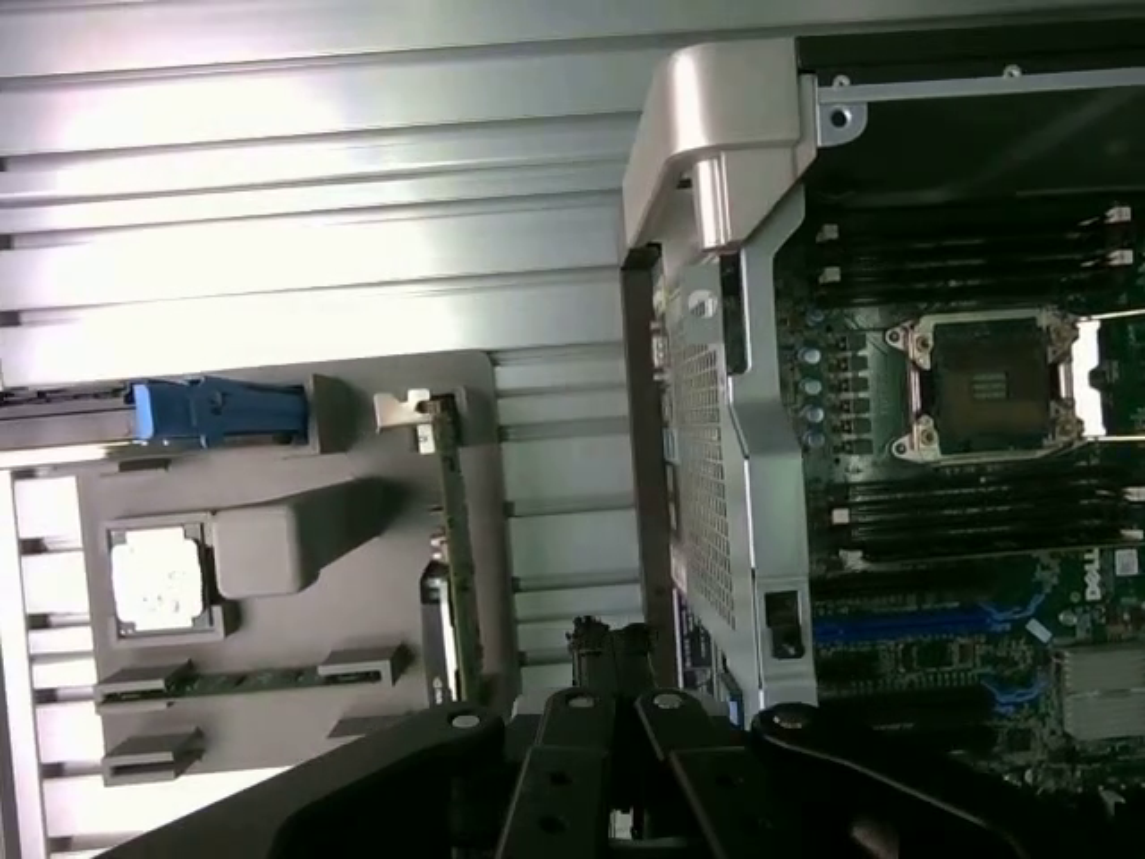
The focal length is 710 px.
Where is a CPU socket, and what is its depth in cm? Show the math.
Pixel: (992, 376)
Edge pixels: (907, 392), (1075, 381)
Size in pixels = sqrt((1075 - 907)^2 + (392 - 381)^2) = 168 px
Real size ≈ 8.4 cm
Depth = focal length * real size / size in pixels = 710 * 8.4 / 168 = 35.5 cm
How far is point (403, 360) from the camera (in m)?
0.36
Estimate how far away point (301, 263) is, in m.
0.37
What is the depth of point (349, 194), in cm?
36.8
